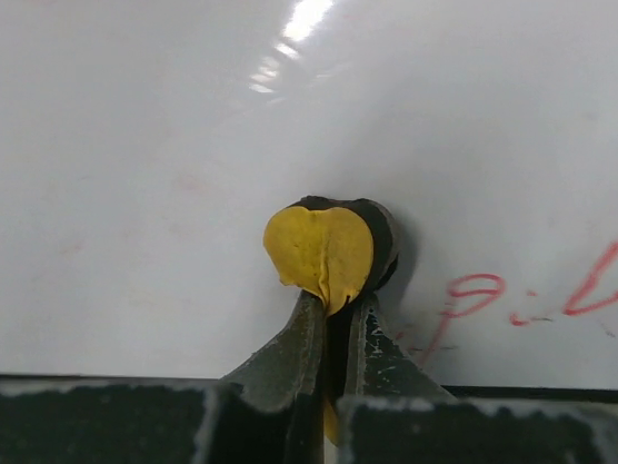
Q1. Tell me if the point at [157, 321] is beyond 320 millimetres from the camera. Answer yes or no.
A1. no

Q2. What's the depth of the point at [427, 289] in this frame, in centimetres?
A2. around 18 centimetres

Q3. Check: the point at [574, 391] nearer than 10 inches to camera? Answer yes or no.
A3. yes

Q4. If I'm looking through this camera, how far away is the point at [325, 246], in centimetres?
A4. around 14 centimetres

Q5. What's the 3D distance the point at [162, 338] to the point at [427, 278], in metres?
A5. around 0.11 metres

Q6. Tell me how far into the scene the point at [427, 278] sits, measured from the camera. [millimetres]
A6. around 182 millimetres

